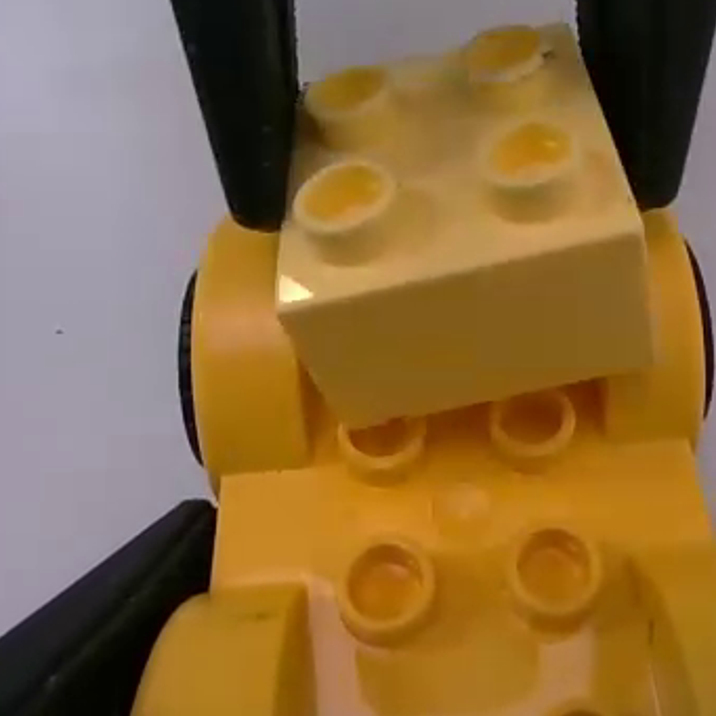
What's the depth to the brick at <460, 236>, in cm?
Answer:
7.5 cm
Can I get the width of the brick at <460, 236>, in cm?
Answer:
3.3 cm
